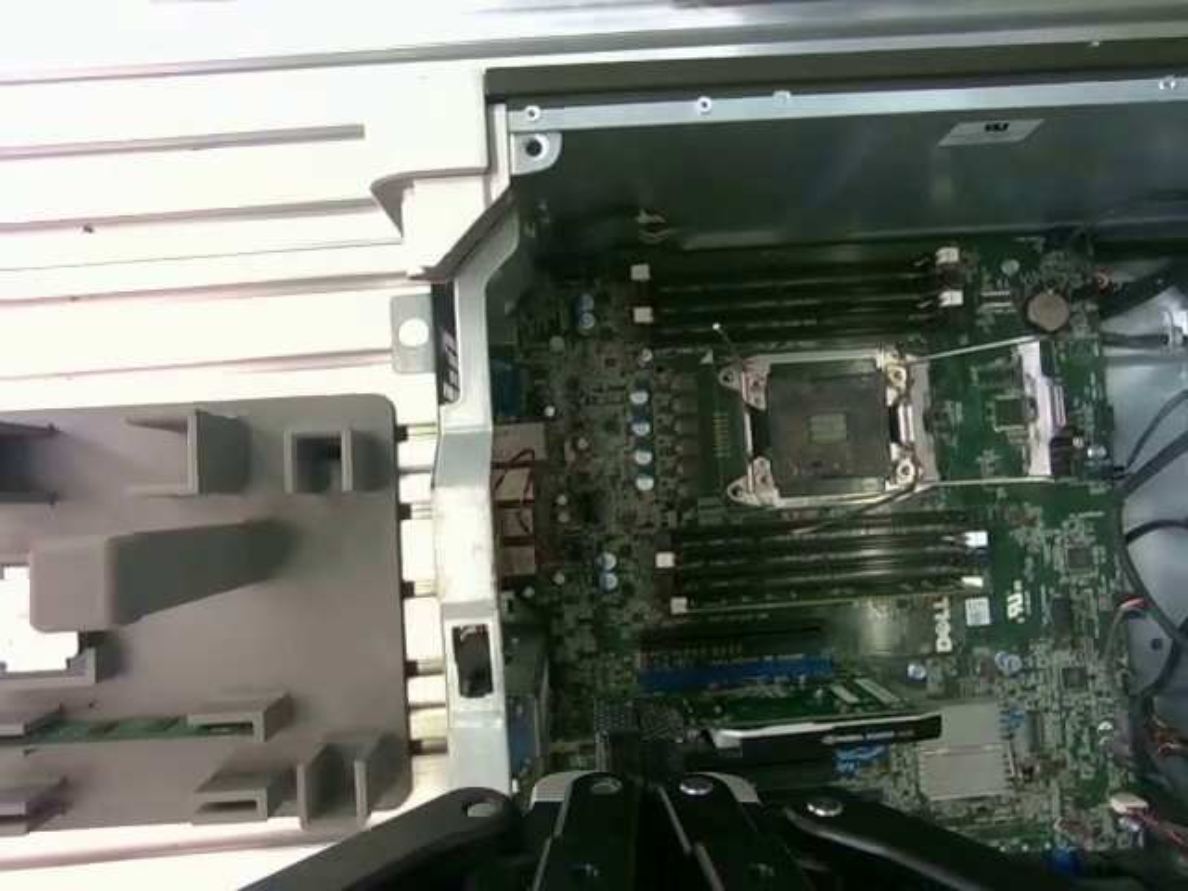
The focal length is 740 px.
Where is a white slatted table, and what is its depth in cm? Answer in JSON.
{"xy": [188, 206], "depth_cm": 37.6}
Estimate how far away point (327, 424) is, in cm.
36.8
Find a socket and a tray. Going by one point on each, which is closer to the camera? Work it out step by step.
Socket: pixel (825, 429), depth ≈ 35.9 cm
Tray: pixel (188, 557), depth ≈ 28.0 cm
Depths: 28.0 < 35.9
Answer: tray
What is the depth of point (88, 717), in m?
0.36
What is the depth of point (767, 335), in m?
0.36
